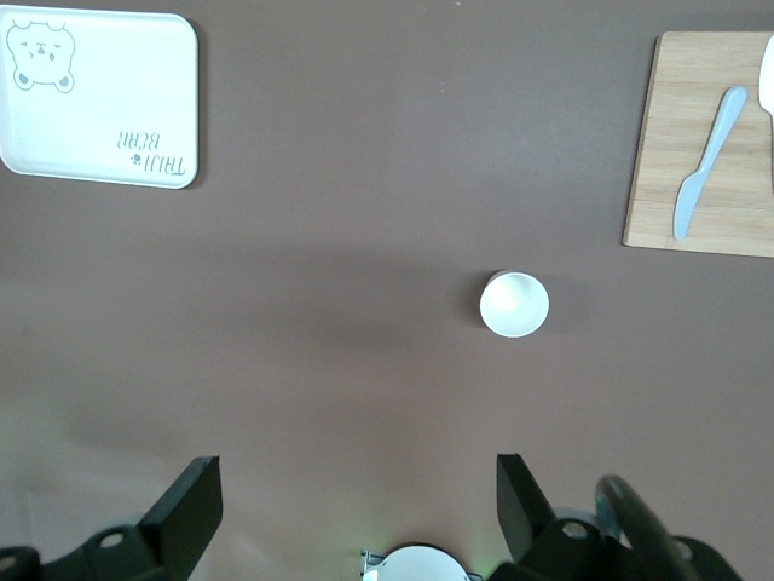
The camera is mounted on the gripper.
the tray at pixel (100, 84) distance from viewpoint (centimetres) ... 64
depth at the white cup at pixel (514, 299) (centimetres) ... 60
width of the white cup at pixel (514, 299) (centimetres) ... 8
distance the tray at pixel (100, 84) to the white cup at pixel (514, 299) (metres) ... 0.64
